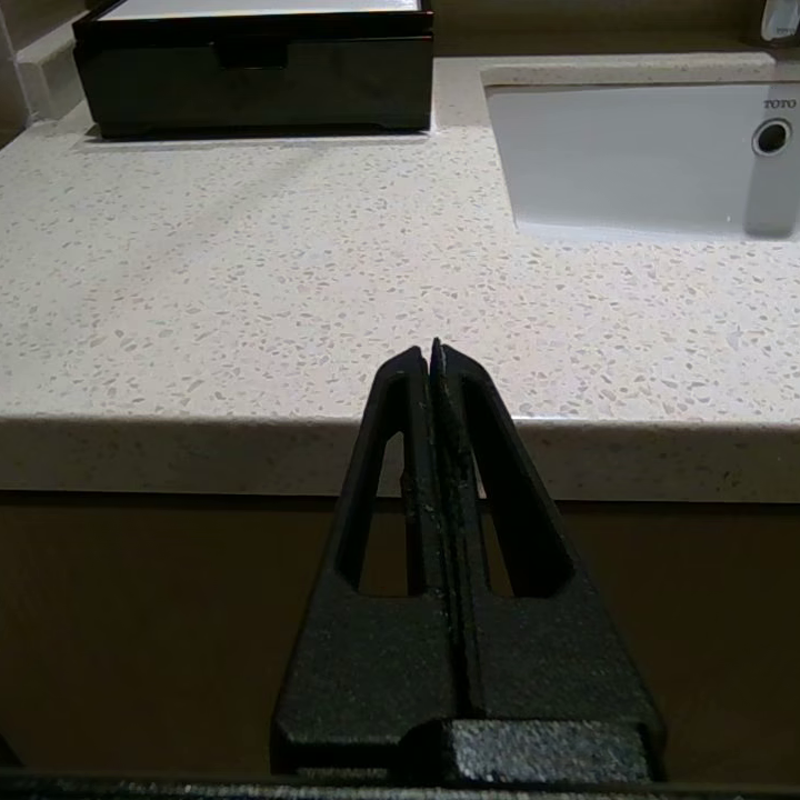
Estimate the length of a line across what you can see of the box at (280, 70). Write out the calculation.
Actual size: about 21.3 cm
Edge pixels: (78, 70), (432, 70)
Apparent size = 432 - 78 = 354 px
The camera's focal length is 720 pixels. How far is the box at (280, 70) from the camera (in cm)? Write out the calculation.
Depth = focal length * actual size / apparent size = 720 * 21.3 / 354 = 43.3 cm
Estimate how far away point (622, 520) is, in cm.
27.2
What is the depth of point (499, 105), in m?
0.584
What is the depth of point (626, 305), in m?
0.296
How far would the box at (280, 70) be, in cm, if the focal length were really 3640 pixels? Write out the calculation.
Depth = focal length * actual size / apparent size = 3640 * 21.3 / 354 = 219.0 cm
